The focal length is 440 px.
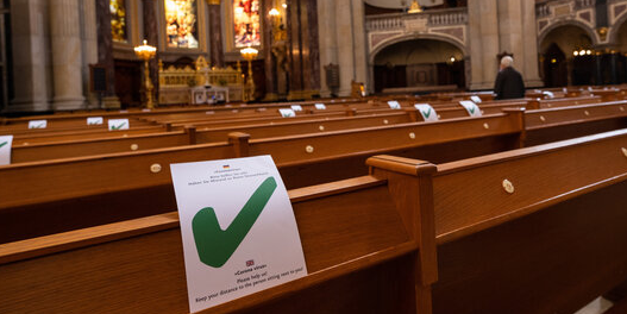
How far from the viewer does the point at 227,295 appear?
2.94 ft

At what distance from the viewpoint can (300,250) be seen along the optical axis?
3.27 feet

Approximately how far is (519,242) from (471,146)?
6.88 feet

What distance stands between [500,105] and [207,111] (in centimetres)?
576

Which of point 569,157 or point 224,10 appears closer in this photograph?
point 569,157

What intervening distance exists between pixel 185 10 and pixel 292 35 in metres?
6.29

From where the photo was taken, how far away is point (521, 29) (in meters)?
16.2

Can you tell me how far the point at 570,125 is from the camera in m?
3.91

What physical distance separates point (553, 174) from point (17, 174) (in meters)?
2.11

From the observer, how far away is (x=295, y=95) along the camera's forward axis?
18.5 metres

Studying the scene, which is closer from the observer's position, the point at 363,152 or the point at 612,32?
the point at 363,152

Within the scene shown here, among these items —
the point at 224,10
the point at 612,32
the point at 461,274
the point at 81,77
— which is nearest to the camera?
the point at 461,274

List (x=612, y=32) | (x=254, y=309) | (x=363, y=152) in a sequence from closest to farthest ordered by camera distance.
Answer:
(x=254, y=309) → (x=363, y=152) → (x=612, y=32)

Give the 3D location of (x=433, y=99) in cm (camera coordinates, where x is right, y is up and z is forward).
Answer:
(293, 140, 1053)

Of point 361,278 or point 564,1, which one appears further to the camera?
point 564,1

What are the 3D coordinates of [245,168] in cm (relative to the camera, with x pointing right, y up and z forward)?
(-17, -3, 112)

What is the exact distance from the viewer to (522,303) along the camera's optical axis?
4.96ft

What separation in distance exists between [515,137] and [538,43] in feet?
51.6

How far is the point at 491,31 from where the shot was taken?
633 inches

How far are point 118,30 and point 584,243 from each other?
21.1m

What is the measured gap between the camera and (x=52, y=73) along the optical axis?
35.7 ft

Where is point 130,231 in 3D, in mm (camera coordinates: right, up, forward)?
(-352, -143, 886)

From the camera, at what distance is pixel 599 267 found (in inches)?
69.7
